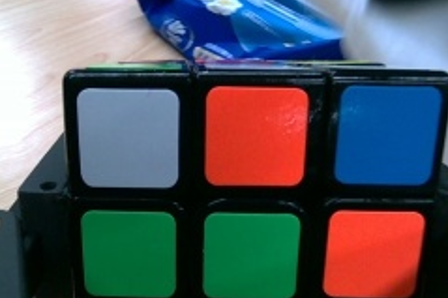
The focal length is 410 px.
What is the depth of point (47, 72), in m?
0.277
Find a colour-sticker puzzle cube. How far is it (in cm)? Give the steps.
Location: (253, 227)
Endpoints: (68, 214), (433, 214)
Size in the image = 433 - 68 = 365 px
Actual size ≈ 6.3 cm
Distance from the camera = focal length · actual size / size in the image = 410 · 6.3 / 365 = 7.1 cm
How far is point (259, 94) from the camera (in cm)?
6.6
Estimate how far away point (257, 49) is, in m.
0.276
